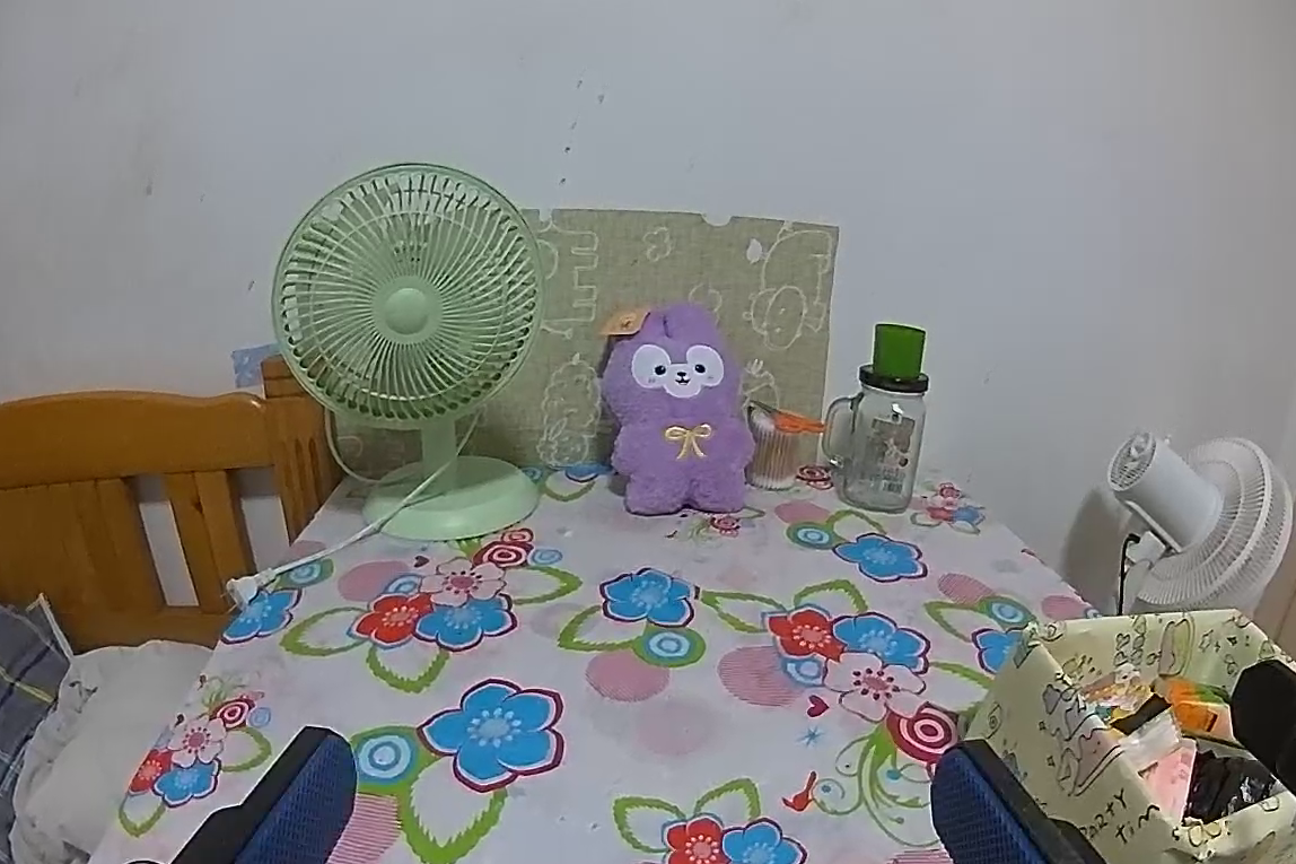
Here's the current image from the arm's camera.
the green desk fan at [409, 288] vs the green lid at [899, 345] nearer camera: the green desk fan
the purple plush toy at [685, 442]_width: 12.3 cm
